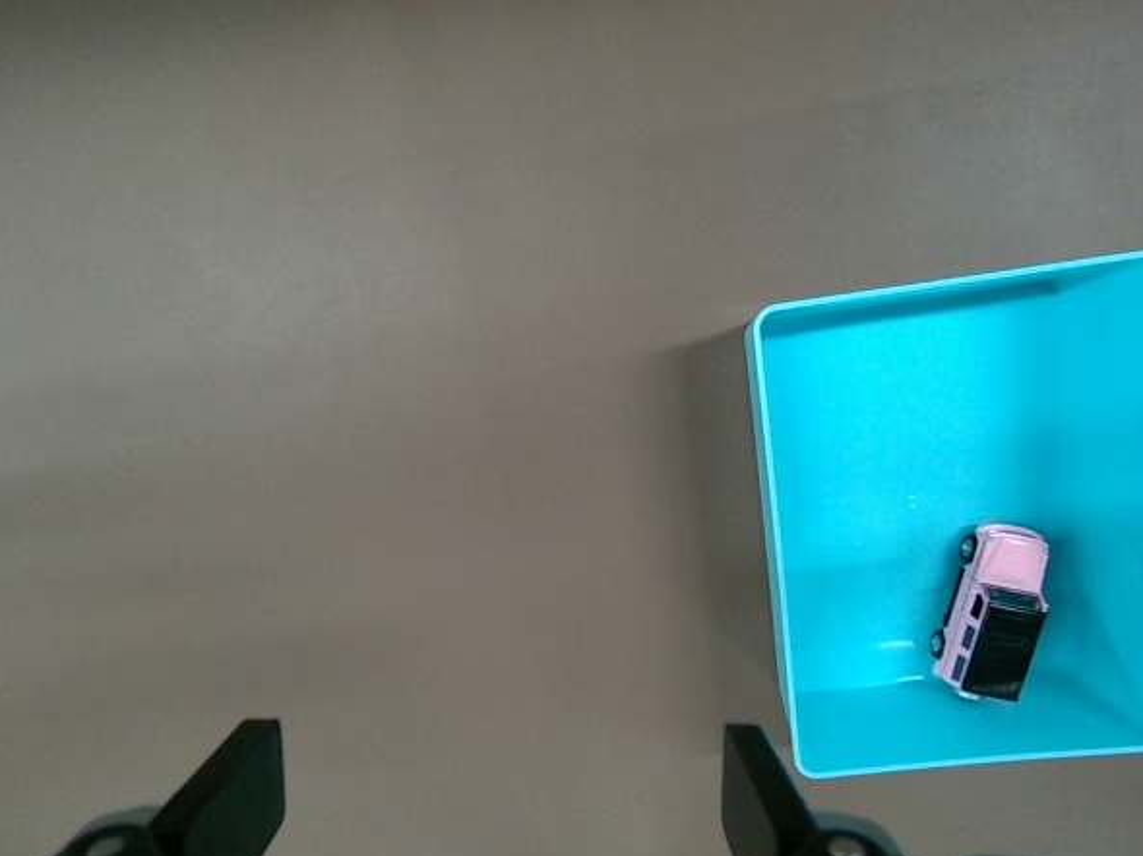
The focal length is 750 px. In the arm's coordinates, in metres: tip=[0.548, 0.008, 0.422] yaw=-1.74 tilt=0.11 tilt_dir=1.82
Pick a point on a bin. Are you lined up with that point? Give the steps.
Bin: pixel (773, 562)
Spot straight below the gripper: (596, 461)
Error right in the image ≈ 0.121 m
Error up in the image ≈ -0.059 m
Image right, in the arm's axes = (cos(yaw), sin(yaw)) = (cos(-1.74), sin(-1.74)) = (-0.168, -0.986)
Image up, in the arm's axes = (-sin(yaw), cos(yaw)) = (0.986, -0.168)
Move = error right * image right + error up * image up = 0.121 * (-0.168, -0.986) + (-0.059) * (0.986, -0.168) = (-0.079, -0.109) m
Target = tip + move = (0.548, 0.008) + (-0.079, -0.109) = (0.469, -0.101) m
Length of the move = sqrt((-0.079)^2 + (-0.109)^2) = 0.135 m
Lined up (within 0.02 m)? 0.135 >= 0.02, so no
